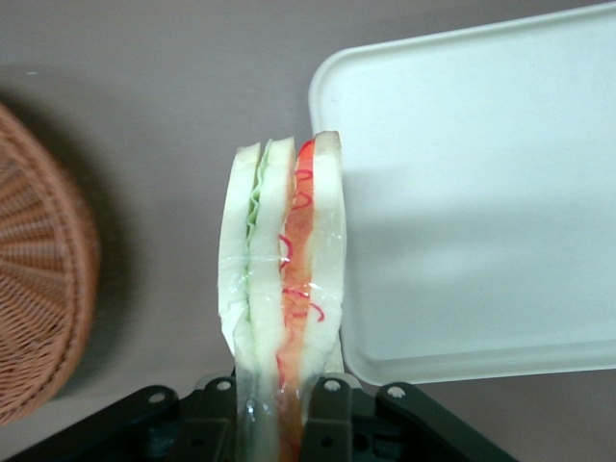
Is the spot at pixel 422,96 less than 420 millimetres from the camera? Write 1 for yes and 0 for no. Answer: 1
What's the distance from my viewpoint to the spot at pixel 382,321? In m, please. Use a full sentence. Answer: The spot at pixel 382,321 appears at a camera distance of 0.311 metres.
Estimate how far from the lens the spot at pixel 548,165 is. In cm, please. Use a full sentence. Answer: The distance from the camera to the spot at pixel 548,165 is 27.7 centimetres.
